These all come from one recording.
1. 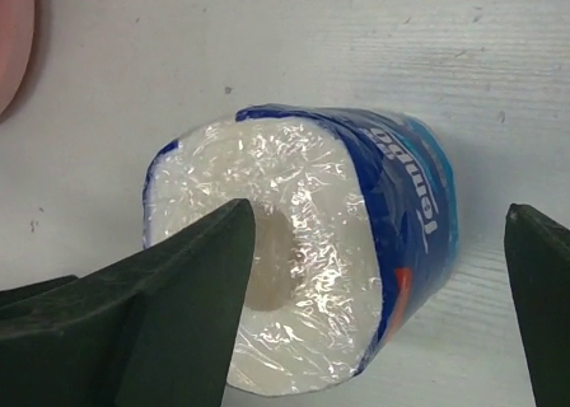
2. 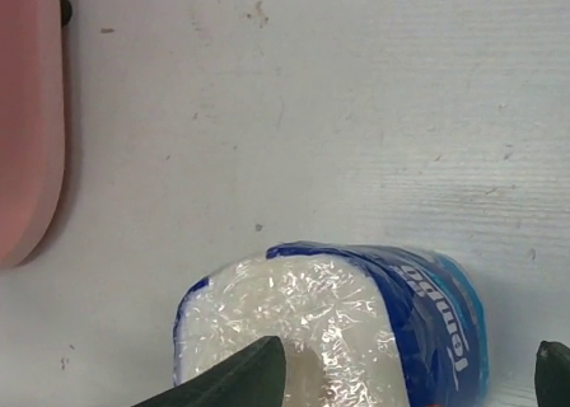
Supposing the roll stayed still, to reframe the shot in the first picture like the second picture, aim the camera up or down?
Up.
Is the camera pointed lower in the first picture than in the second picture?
Yes.
